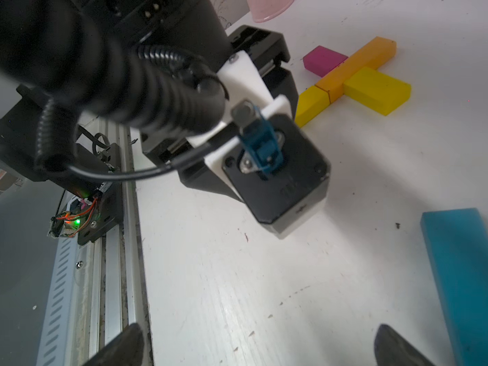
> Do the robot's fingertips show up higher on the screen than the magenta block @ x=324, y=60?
No.
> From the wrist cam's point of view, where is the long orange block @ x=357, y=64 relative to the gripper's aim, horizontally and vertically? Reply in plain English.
Pointing the fingers straight at the long orange block @ x=357, y=64 calls for a shift of 11.6 centimetres to the right and 10.4 centimetres up.
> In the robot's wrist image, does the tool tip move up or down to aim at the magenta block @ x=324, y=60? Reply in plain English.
In the gripper's camera frame, the direction toward the magenta block @ x=324, y=60 is up.
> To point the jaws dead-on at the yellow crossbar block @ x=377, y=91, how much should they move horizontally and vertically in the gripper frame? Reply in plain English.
The alignment correction needed for the yellow crossbar block @ x=377, y=91 in the gripper's frame is 12.2 centimetres to the right and 8.0 centimetres up.
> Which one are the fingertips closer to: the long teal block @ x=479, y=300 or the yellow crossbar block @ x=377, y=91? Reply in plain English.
The jaws are nearer to one of the long teal block @ x=479, y=300 and the yellow crossbar block @ x=377, y=91, namely the long teal block.
